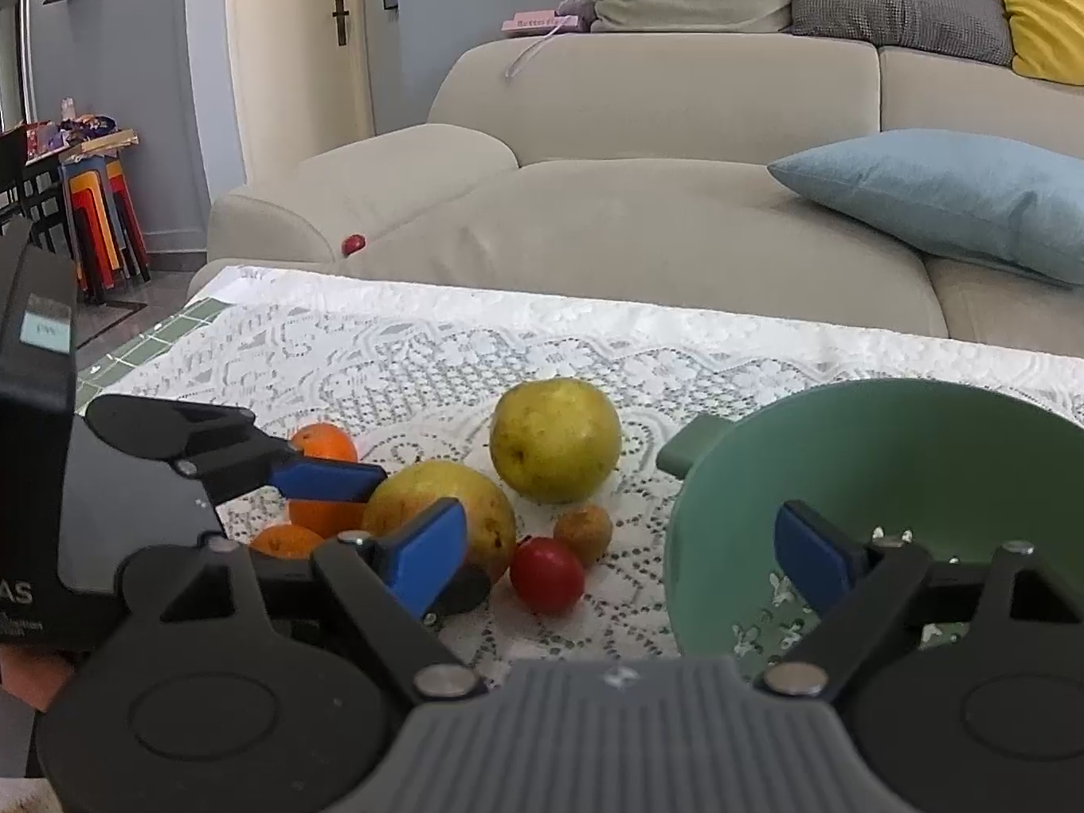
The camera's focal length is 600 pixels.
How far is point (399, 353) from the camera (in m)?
0.453
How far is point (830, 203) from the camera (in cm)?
69.1
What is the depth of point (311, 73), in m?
2.283
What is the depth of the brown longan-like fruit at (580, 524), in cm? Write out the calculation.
Physical span ≈ 2.5 cm
Edge pixels: (566, 511), (607, 549)
Apparent span = √((607 − 566)² + (549 − 511)²) = 56 px
Distance = focal length × physical span / apparent span = 600 × 2.5 / 56 = 26.8 cm
